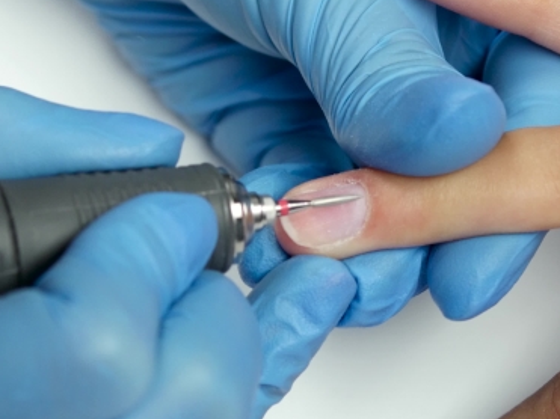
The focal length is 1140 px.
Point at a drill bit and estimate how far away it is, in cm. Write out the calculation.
Position in the image: (311, 204)
Opposite edges: (278, 208), (360, 198)
Size in pixels = √((360 - 278)² + (208 - 198)²) = 83 px
Actual size ≈ 1.4 cm
Depth = focal length × actual size / size in pixels = 1140 × 1.4 / 83 = 19.2 cm
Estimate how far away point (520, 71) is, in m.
0.22
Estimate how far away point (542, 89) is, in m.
0.22
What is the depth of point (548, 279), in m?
0.25
